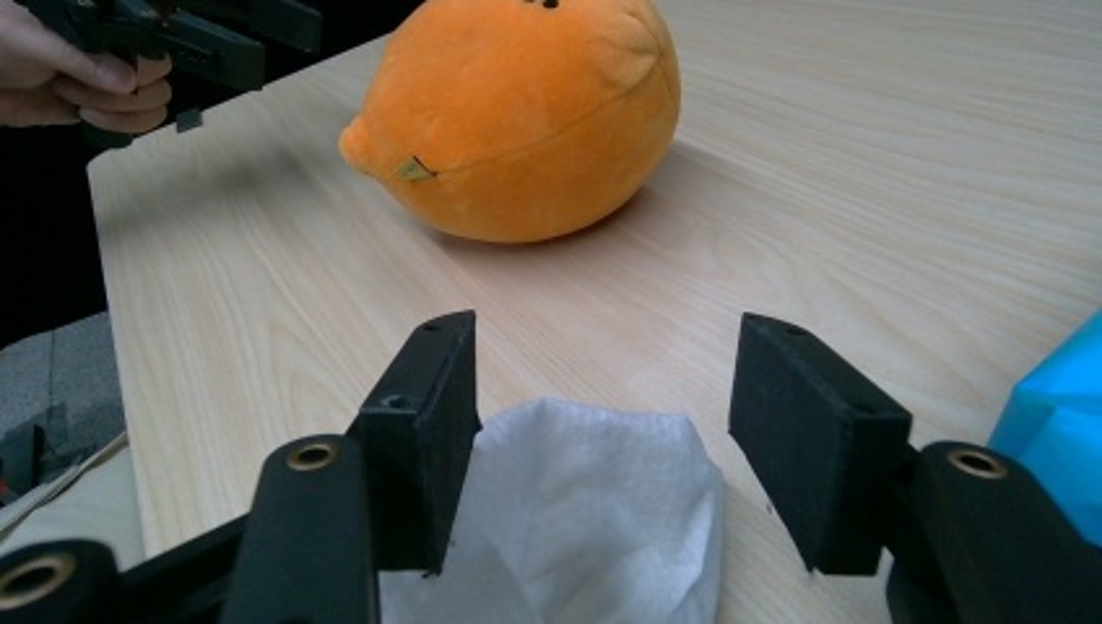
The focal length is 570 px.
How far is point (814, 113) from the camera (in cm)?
31.2
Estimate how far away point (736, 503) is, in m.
0.165
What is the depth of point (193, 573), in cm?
6.4
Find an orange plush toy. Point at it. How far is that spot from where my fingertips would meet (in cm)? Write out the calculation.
Where the fingertips would meet: pixel (595, 344), depth: about 11.2 cm
Orange plush toy: pixel (510, 128), depth: about 21.3 cm
Forward = object depth - fingertip depth = 21.3 - 11.2 = 10.1 cm
Right of the fingertips: about -2.4 cm
Down from the fingertips: about -7.6 cm
Distance = sqrt(forward^2 + right^2 + down^2) = sqrt(10.1^2 + (-2.4)^2 + (-7.6)^2) = 12.9 cm
